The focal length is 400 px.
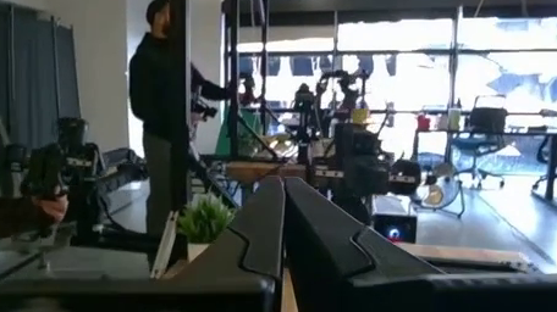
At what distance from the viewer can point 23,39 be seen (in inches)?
118.09

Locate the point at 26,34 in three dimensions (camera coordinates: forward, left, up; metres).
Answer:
(3.030, 2.044, 0.982)

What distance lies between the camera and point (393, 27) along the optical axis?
181.46 inches

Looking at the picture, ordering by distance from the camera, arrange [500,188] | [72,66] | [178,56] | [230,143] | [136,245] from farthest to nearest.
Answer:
[500,188], [72,66], [230,143], [136,245], [178,56]

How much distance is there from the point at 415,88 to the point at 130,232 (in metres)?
4.26

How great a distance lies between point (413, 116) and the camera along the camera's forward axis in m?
4.65

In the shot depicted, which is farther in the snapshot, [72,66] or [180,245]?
[72,66]

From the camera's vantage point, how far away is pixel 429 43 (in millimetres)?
4587

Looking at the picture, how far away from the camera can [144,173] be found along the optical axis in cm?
116.0

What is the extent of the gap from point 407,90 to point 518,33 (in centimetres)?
133.0

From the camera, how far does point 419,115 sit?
15.001 ft

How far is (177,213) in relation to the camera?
864mm

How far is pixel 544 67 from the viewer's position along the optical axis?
4.46 meters

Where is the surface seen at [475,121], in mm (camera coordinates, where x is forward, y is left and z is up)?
(4302, -2072, 373)

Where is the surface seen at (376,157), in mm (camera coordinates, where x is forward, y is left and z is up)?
(703, -169, -2)

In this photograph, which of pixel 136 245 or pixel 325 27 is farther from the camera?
pixel 325 27

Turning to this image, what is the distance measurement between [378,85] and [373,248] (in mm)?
4838

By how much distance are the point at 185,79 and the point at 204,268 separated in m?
0.81

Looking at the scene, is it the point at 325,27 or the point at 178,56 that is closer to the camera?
the point at 178,56

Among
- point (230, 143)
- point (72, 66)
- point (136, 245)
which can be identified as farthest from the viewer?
point (72, 66)

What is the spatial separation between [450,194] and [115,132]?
3.39 metres

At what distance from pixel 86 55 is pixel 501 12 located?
177.78 inches

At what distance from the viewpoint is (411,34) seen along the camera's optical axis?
15.084 ft
